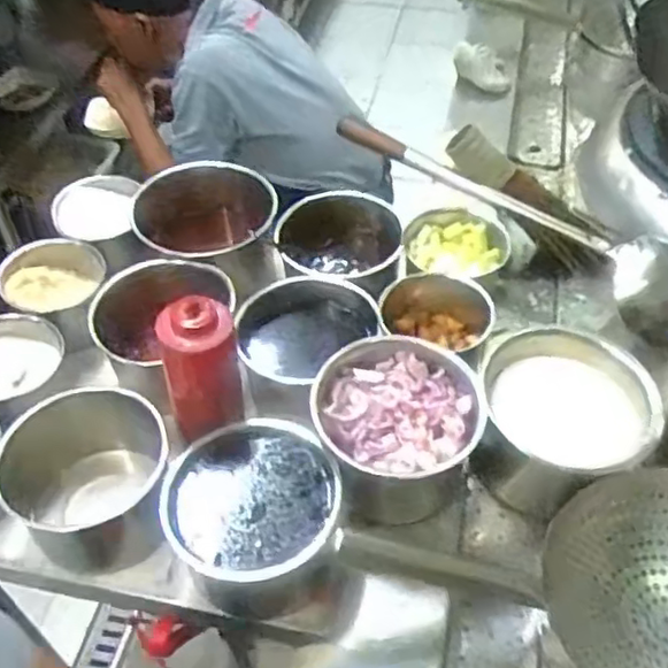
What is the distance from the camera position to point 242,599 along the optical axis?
682mm

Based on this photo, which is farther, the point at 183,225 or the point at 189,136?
the point at 189,136

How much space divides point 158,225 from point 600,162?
678 millimetres

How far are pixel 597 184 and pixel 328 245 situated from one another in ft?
1.487

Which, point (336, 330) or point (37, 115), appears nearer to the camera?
point (336, 330)

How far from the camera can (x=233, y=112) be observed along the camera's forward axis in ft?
4.975

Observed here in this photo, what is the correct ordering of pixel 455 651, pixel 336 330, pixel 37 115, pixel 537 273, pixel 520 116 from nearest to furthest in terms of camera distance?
pixel 455 651 → pixel 336 330 → pixel 537 273 → pixel 520 116 → pixel 37 115

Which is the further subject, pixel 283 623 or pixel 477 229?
pixel 477 229

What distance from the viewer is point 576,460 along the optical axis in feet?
2.313

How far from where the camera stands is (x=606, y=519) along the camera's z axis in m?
0.721

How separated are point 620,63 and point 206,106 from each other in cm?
80.7

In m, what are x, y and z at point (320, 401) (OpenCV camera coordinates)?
(-0.013, 0.066, 0.713)

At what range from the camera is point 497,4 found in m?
1.454

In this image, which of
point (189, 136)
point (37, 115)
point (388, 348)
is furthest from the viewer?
point (37, 115)

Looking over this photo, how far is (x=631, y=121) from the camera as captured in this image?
3.652 ft

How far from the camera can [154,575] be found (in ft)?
2.280

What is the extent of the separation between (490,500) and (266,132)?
39.01 inches

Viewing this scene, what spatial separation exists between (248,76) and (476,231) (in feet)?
2.690

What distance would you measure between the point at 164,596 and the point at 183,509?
90 millimetres

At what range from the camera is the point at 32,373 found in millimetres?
827

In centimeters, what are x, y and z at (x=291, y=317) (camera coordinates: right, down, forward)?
(-5.1, -1.9, 88.8)

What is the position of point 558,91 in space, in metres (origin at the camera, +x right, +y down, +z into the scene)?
(0.410, -0.443, 1.363)

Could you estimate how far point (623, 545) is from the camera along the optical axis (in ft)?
2.350
